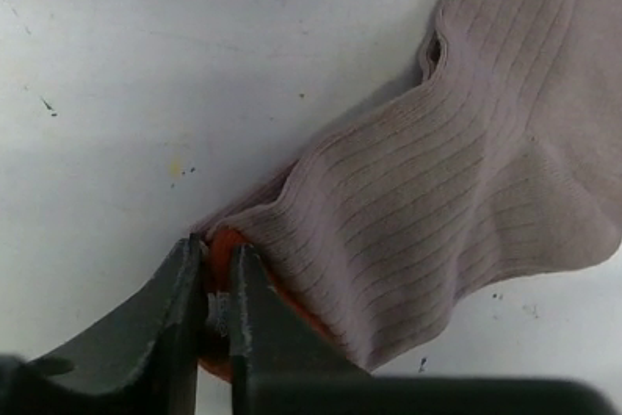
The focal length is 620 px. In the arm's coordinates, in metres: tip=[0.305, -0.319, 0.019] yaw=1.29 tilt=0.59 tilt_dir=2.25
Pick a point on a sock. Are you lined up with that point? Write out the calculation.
Sock: pixel (505, 168)
Where the gripper would land: (219, 256)
Error right in the picture ~ 0.083 m
Error up in the picture ~ 0.012 m
Picture right, in the arm's axes = (cos(yaw), sin(yaw)) = (cos(1.29), sin(1.29)) = (0.277, 0.961)
Picture up, in the arm's axes = (-sin(yaw), cos(yaw)) = (-0.961, 0.277)
Move = error right * picture right + error up * picture up = 0.083 * (0.277, 0.961) + 0.012 * (-0.961, 0.277) = (0.011, 0.083) m
Goal = tip + move = (0.305, -0.319) + (0.011, 0.083) = (0.316, -0.236) m
Distance to move = sqrt(0.011**2 + 0.083**2) = 0.084 m
Lined up (within 0.02 m)? 0.084 >= 0.02, so no
